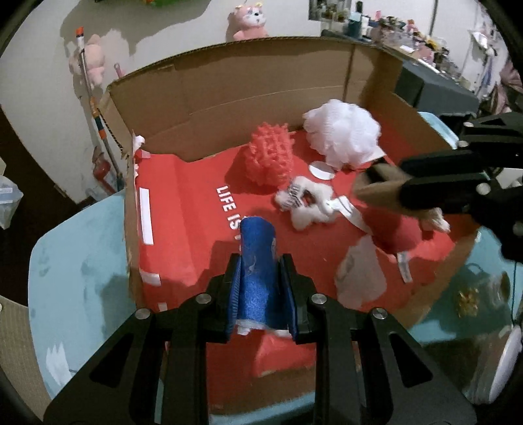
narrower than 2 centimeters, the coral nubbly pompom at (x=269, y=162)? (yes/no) No
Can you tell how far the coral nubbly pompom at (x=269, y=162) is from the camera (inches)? 6.9
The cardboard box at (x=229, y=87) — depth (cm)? 18.2
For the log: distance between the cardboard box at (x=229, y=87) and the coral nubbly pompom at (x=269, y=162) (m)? 0.095
